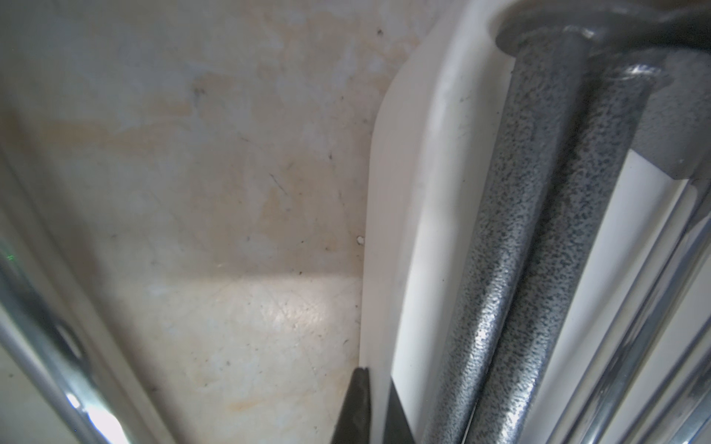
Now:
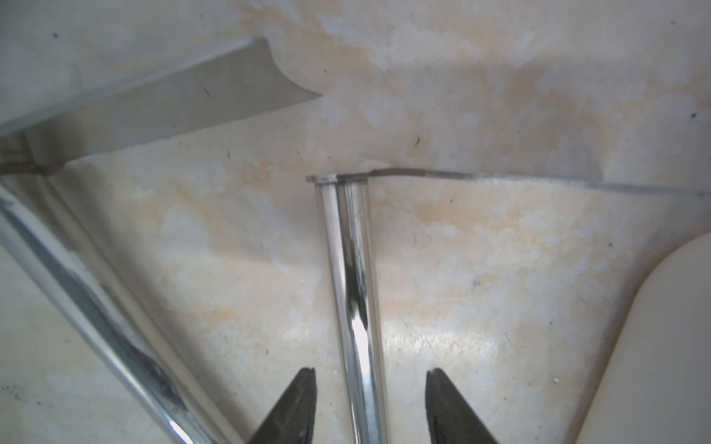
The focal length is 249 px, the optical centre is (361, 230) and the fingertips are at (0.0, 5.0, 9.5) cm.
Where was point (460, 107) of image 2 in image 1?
out of view
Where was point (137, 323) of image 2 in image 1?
out of view
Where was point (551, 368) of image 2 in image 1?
[349, 224]
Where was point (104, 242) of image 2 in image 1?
out of view
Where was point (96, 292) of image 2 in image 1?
out of view
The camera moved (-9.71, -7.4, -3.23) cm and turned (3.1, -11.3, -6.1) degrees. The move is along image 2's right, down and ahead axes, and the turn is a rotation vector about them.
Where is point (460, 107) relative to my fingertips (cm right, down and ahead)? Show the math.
Same point in image 1: out of view, so can't triangulate
Depth by eye ≈ 11.3 cm
Right of the camera ≈ 4.5 cm
Down from the camera ≈ -5.2 cm
Offset = (right, down, depth) - fingertips = (4.5, -5.2, 11.3) - (0.0, 5.0, 9.5) = (4.5, -10.2, 1.8) cm
Between the fingers? no
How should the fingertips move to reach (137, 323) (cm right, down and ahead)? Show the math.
Same point in image 1: out of view, so can't triangulate
Depth by eye ≈ 11.3 cm
Right of the camera ≈ -10.2 cm
Down from the camera ≈ 3.9 cm
Offset = (right, down, depth) - fingertips = (-10.2, 3.9, 11.3) - (0.0, 5.0, 9.5) = (-10.2, -1.1, 1.8) cm
Between the fingers? no
